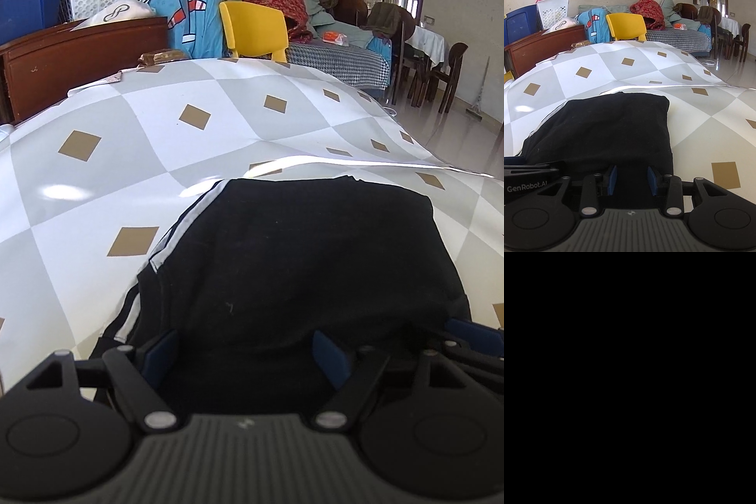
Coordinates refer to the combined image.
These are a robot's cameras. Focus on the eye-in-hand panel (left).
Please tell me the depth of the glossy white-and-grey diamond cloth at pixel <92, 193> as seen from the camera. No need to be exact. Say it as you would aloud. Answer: thirty centimetres
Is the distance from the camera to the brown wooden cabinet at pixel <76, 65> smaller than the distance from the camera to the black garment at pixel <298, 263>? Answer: no
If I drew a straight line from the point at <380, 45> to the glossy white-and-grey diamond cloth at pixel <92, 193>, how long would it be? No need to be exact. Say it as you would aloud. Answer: two hundred sixteen centimetres
